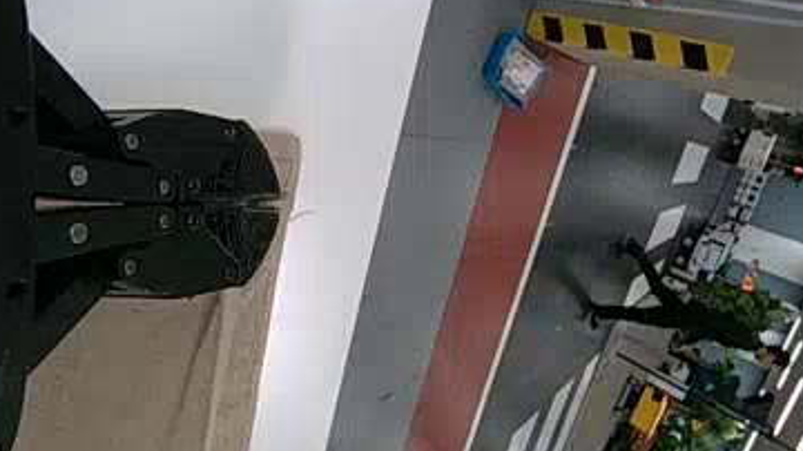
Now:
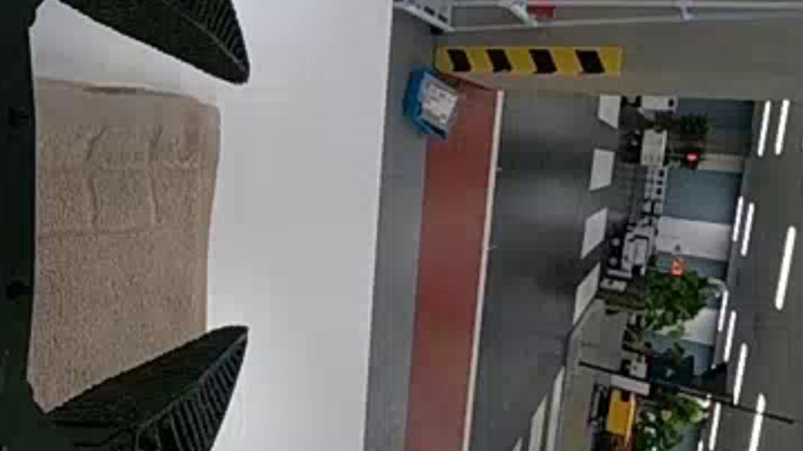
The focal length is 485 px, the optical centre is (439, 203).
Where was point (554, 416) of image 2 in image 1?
[579, 396]
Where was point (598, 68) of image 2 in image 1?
[702, 64]
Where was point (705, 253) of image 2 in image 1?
[786, 274]
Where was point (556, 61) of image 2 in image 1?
[656, 49]
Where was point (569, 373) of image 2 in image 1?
[604, 361]
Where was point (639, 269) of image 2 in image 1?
[706, 274]
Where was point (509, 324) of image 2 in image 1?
[551, 302]
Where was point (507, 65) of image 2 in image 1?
[602, 44]
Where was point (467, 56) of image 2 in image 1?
[561, 27]
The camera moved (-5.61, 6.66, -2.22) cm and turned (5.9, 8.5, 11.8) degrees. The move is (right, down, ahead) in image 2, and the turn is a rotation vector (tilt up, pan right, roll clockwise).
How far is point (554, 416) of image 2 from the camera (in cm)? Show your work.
In image 1: (579, 396)
Lens distortion: small
Corrected for the turn = (579, 396) rotated by (-5.9, -8.5, -11.8) degrees = (550, 421)
Shift in y = 421 - 416 = 5 px, too small to triangulate
Estimated depth ≈ 596.2 cm
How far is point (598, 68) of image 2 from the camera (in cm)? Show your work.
In image 1: (702, 64)
Lens distortion: small
Corrected for the turn = (702, 64) rotated by (-5.9, -8.5, -11.8) degrees = (585, 84)
Shift in y = 84 - 68 = 16 px
Pixels from centre = 84 - 203 = -119 px
Depth = (focal length · move down - pixels from centre · move ahead) / shift = (485 · 6.66 - (-119) · (-2.22)) / 16 = (3230.1 - 264.18) / 16 = 2965.92 / 16 = 185.4 cm
